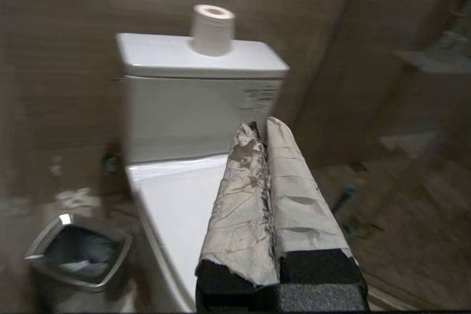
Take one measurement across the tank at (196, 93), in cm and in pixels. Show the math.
True size ≈ 41.3 cm
Endpoints: (125, 98), (279, 88)
Size in pixels = √((279 - 125)² + (98 - 88)²) = 154 px
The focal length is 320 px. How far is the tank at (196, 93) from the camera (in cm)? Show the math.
Depth = focal length · true size / size in pixels = 320 · 41.3 / 154 = 85.8 cm
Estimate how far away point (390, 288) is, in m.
1.04
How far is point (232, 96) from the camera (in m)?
0.85
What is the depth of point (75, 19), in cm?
86.7
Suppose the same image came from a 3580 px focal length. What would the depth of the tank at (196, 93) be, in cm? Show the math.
Depth = focal length · true size / size in pixels = 3580 · 41.3 / 154 = 960.1 cm
